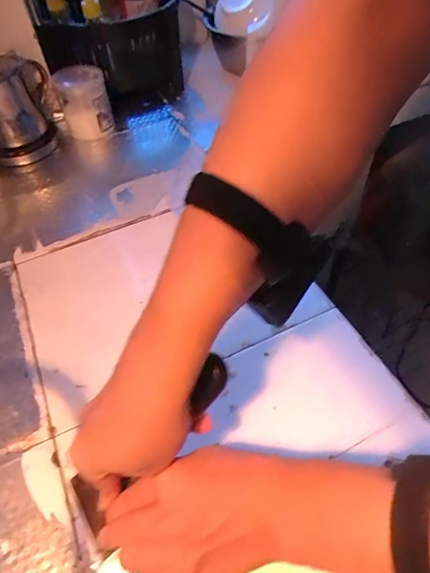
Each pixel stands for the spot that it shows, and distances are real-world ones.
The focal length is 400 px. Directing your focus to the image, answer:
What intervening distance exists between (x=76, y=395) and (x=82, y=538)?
0.426 ft

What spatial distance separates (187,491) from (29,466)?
18.1 centimetres

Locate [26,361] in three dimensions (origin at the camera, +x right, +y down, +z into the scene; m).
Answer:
(-0.205, 0.081, 0.431)

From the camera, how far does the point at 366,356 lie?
430mm

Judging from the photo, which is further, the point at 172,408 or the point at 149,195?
the point at 149,195

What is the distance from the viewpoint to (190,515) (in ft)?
0.86

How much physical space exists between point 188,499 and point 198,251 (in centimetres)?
16.8

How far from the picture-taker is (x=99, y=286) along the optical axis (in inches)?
22.92

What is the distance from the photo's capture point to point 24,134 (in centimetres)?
64.6

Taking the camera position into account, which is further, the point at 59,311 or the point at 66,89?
the point at 66,89

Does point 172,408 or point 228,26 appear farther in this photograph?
point 228,26

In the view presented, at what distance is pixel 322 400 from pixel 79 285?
36.2cm

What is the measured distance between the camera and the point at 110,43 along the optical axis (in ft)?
2.24

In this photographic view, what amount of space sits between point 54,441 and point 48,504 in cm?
5.5

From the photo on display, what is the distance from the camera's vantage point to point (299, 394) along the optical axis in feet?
1.33

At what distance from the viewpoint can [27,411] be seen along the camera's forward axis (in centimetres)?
40.1

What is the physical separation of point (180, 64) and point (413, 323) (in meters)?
0.68

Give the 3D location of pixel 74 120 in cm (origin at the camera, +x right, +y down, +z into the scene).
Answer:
(-24.0, -28.3, 67.4)

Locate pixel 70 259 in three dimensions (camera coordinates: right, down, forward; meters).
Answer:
(-0.198, -0.038, 0.544)

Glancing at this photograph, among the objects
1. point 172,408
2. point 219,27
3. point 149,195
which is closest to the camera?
point 172,408

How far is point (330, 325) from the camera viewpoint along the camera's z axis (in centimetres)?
44.9

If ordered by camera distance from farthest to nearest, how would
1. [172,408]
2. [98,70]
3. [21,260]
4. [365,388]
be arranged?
1. [98,70]
2. [21,260]
3. [365,388]
4. [172,408]

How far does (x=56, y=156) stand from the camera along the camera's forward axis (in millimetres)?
689
